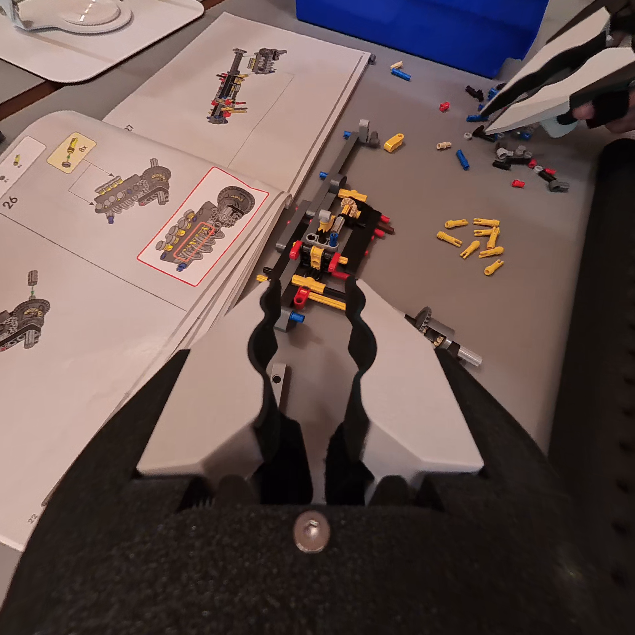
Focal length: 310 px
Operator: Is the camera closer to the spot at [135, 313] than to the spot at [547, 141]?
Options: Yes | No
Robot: Yes
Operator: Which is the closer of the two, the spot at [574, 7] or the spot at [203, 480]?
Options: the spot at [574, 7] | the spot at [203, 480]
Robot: the spot at [203, 480]
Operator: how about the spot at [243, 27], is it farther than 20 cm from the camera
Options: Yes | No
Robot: Yes
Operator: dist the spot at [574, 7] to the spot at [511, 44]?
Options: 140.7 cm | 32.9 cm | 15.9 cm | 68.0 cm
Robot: 32.9 cm
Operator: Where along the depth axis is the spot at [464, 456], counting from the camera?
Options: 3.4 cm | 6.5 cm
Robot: 6.5 cm
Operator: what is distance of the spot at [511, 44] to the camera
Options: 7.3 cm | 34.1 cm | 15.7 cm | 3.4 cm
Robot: 34.1 cm
